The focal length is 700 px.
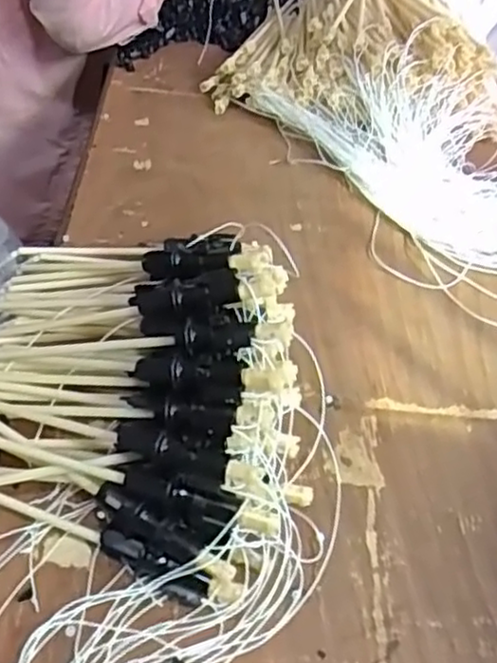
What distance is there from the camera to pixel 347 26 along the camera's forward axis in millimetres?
739

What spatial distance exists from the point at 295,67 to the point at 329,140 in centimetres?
11.1

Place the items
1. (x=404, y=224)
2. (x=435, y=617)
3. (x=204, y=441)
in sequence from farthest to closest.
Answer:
1. (x=404, y=224)
2. (x=435, y=617)
3. (x=204, y=441)

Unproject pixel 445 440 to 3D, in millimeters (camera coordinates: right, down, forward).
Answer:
(137, 75, 510)

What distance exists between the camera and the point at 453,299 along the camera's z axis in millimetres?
603

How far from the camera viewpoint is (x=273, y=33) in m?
0.809

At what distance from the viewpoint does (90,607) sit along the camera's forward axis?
1.292 ft

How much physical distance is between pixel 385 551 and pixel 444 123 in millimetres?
437

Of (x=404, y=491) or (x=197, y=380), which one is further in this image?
(x=404, y=491)

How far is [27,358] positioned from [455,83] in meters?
0.510

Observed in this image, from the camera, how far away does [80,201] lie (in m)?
0.615

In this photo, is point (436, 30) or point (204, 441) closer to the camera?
point (204, 441)

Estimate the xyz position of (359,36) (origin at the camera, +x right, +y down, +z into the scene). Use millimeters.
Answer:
(117, -308, 712)

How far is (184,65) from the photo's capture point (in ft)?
2.615

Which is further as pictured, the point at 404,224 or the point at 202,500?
the point at 404,224

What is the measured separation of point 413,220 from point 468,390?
0.593ft

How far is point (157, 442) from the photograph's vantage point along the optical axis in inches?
15.35

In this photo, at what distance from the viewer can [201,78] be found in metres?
0.771

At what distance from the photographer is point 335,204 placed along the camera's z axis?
658mm

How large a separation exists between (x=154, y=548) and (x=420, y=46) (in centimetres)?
57.6

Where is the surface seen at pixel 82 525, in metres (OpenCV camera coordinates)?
(-0.098, 0.113, 0.415)

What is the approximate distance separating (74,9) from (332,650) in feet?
1.990

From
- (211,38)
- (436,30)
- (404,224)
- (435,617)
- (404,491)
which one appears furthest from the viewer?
(211,38)
